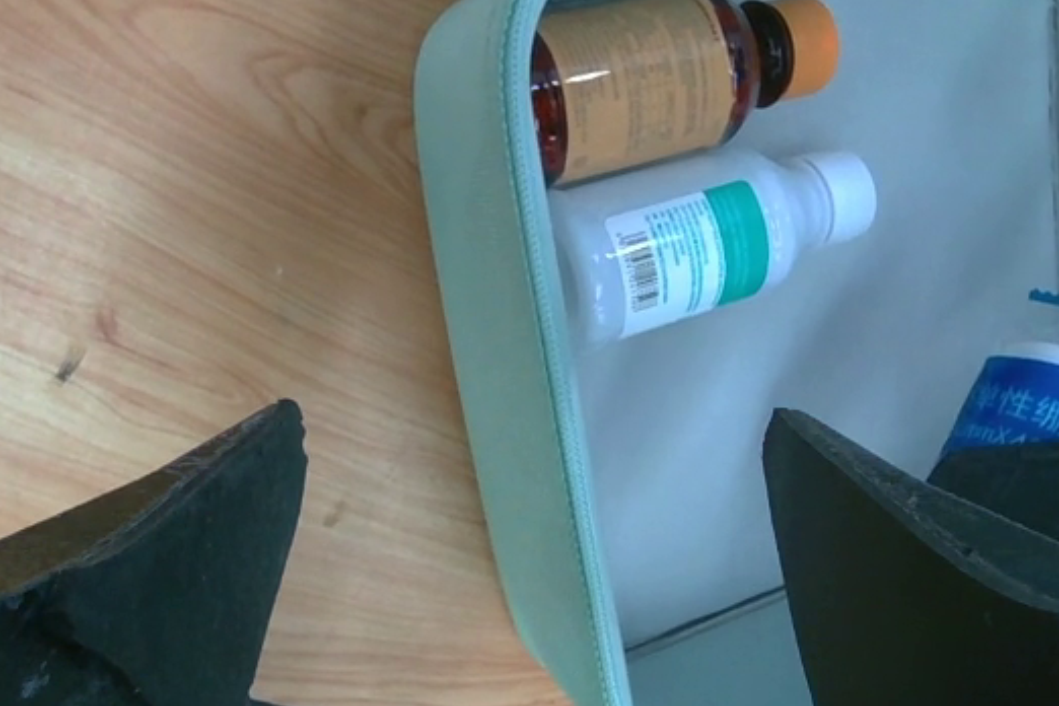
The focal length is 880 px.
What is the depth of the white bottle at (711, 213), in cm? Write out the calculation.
True size ≈ 4.0 cm
Endpoints: (698, 156), (733, 300)
Size in pixels = √((733 - 698)² + (300 - 156)²) = 148 px
Depth = focal length × true size / size in pixels = 880 × 4.0 / 148 = 23.8 cm
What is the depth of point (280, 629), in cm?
25.7
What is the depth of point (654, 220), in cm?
22.5
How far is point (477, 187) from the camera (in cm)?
19.8
